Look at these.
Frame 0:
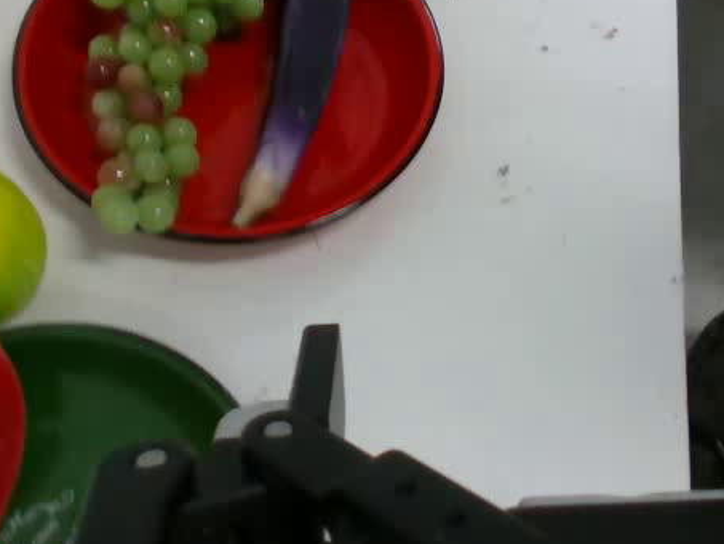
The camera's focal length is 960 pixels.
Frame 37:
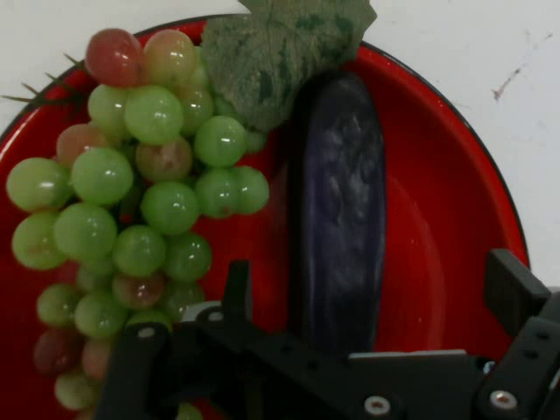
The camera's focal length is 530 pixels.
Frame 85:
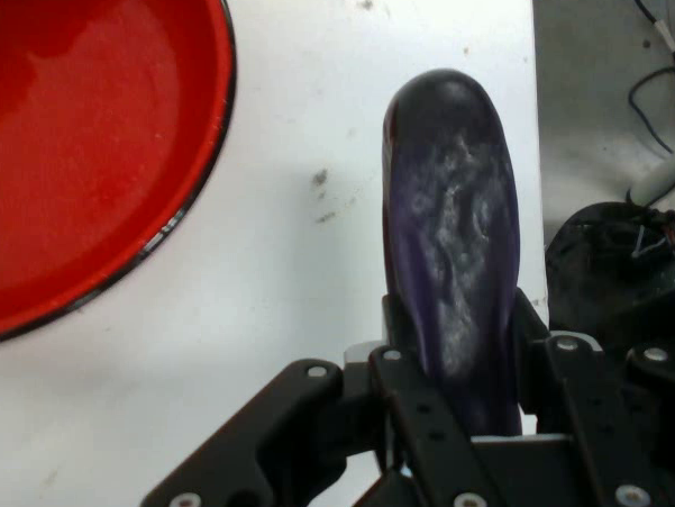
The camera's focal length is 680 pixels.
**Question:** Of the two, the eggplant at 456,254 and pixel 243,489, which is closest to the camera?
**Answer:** Pixel 243,489, by the look of it.

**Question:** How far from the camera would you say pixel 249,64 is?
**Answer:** Somewhere near 34 cm.

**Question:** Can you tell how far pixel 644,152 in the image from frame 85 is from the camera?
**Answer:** 99 cm, roughly.

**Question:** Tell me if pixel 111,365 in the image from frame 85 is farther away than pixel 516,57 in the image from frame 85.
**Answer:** no

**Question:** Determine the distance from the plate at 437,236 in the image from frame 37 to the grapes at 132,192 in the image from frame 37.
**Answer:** I'd say 14 cm.

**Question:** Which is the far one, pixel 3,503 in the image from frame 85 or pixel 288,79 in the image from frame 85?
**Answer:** Pixel 288,79 in the image from frame 85, it's more distant.

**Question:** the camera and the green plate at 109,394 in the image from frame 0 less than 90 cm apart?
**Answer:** yes

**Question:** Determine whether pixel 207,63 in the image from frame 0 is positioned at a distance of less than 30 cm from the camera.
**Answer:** no

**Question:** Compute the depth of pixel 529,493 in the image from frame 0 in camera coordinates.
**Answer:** That's 49 cm.

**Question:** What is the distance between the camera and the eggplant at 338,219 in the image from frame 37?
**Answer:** I'd estimate 21 cm.

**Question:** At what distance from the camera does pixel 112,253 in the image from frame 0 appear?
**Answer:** 53 cm from the camera.

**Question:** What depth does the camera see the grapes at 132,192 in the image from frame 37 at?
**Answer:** It's roughly 20 cm from the lens.

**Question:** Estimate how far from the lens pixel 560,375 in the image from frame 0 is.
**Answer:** Around 52 cm.

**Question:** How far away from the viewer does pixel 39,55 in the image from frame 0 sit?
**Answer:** 55 cm or so.

